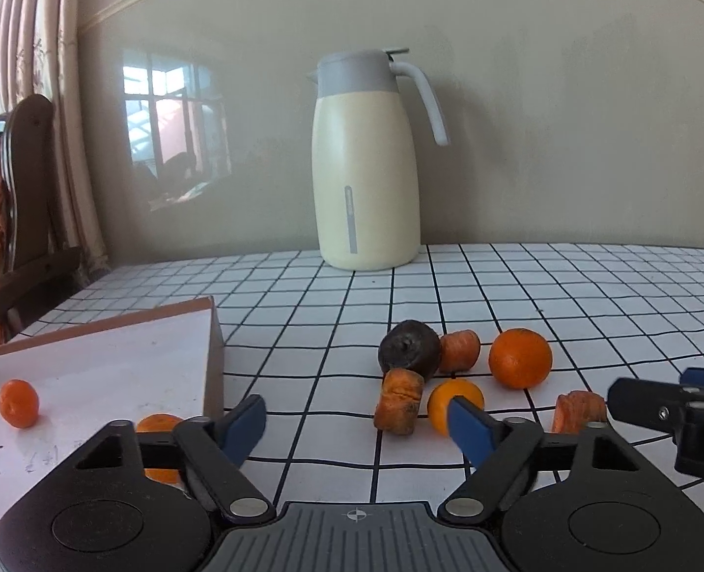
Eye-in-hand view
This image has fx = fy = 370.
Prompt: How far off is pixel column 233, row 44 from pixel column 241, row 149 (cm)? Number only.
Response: 18.9

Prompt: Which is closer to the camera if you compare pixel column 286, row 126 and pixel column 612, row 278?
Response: pixel column 612, row 278

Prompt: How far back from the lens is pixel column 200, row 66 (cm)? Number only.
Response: 50.5

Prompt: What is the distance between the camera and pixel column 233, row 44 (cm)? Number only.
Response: 48.8

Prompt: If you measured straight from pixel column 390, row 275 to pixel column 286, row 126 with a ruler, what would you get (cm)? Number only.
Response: 29.8

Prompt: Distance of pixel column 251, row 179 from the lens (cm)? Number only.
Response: 56.7

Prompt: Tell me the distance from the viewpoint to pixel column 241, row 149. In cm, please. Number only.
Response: 55.1

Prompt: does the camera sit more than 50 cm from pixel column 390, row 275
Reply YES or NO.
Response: NO.

